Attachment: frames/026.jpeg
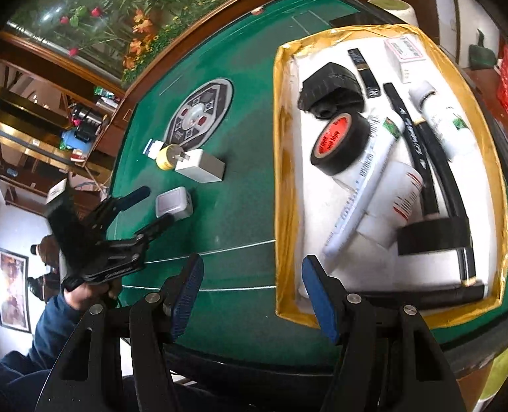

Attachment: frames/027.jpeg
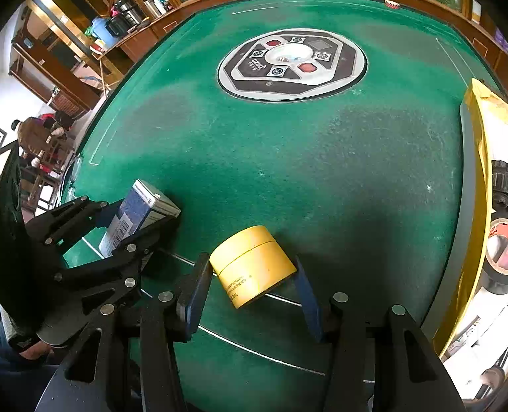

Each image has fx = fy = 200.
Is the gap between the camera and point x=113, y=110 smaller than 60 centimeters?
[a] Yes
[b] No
[a]
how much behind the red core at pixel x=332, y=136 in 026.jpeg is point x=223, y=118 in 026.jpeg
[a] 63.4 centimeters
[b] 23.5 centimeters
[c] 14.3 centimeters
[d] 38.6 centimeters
[c]
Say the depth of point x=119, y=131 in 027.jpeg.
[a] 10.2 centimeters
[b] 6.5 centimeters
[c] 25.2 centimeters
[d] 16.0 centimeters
[c]
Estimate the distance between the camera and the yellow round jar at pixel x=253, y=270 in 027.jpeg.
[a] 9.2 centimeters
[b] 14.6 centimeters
[a]
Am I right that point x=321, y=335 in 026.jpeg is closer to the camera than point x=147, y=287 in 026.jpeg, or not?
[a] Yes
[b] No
[a]
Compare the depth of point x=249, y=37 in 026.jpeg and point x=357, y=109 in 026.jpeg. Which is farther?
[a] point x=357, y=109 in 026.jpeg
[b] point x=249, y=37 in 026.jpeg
[b]
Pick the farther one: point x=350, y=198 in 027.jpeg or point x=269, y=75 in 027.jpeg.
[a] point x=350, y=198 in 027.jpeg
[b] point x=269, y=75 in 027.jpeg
[b]
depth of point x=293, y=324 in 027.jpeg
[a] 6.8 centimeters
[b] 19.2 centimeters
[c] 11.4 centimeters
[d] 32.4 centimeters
[c]
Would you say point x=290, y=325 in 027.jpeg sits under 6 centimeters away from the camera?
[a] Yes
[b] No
[b]
